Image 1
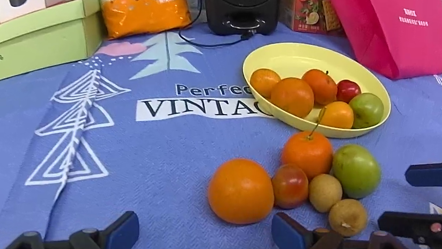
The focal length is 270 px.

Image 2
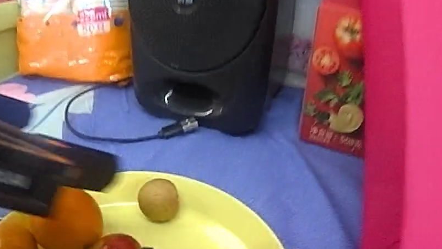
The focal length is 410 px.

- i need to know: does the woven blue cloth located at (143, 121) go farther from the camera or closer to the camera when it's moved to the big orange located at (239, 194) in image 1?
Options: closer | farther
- closer
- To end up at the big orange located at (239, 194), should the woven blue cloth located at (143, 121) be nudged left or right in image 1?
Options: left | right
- right
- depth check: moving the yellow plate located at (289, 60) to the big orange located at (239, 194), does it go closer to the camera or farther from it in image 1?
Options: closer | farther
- closer
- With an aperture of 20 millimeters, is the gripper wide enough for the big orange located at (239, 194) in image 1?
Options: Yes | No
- No
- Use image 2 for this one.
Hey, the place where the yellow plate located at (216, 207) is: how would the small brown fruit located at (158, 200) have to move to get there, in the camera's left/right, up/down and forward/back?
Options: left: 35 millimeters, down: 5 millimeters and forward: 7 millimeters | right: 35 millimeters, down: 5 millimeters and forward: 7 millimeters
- right: 35 millimeters, down: 5 millimeters and forward: 7 millimeters
